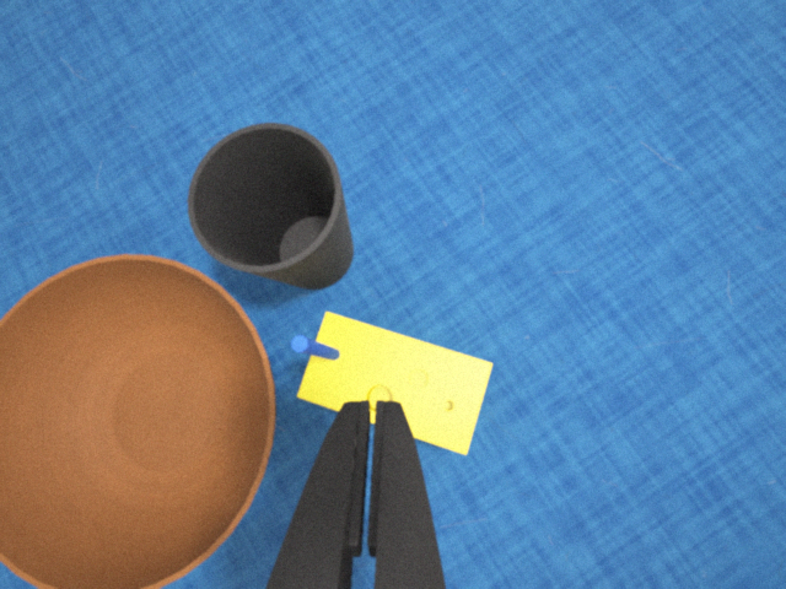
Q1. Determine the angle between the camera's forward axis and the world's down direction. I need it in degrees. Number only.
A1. 12

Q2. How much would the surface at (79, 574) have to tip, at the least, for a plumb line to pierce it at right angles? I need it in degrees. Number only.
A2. 72

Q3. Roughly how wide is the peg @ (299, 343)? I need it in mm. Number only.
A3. 7

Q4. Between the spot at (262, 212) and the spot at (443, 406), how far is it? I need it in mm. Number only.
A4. 159

